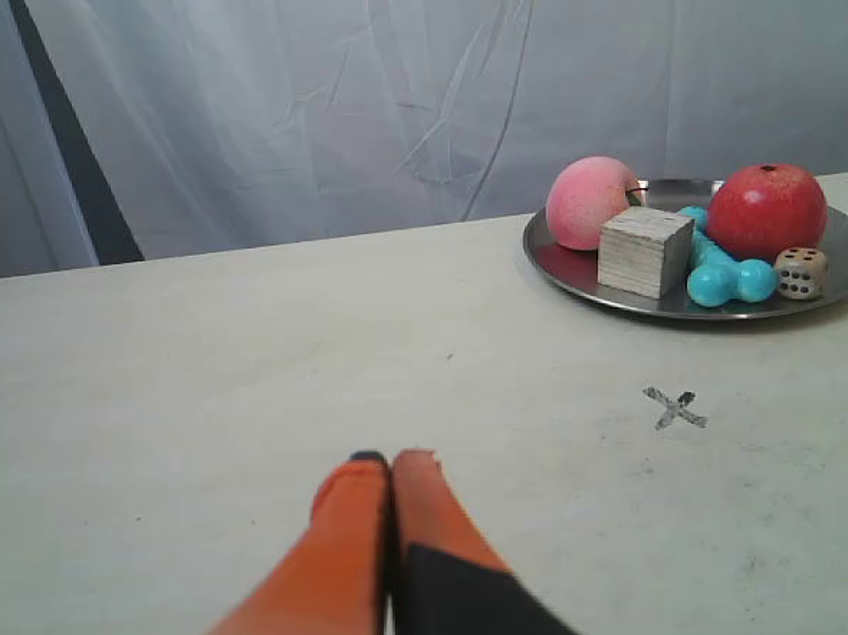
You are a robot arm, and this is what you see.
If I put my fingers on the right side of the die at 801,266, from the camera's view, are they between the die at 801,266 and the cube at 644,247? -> No
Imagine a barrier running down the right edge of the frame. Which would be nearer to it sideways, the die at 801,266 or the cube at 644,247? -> The die
